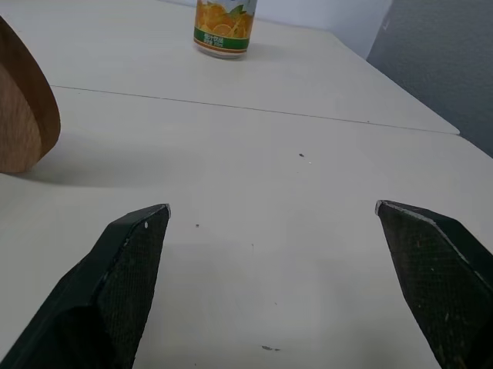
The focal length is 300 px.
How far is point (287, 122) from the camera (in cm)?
27.7
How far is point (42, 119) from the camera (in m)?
0.131
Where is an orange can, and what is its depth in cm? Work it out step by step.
Pixel: (224, 28)
Edge pixels: (194, 24), (251, 29)
Apparent size = √((251 - 194)² + (29 - 24)²) = 57 px
Physical size ≈ 6.6 cm
Depth = focal length · physical size / apparent size = 300 · 6.6 / 57 = 34.7 cm
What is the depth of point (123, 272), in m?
0.067
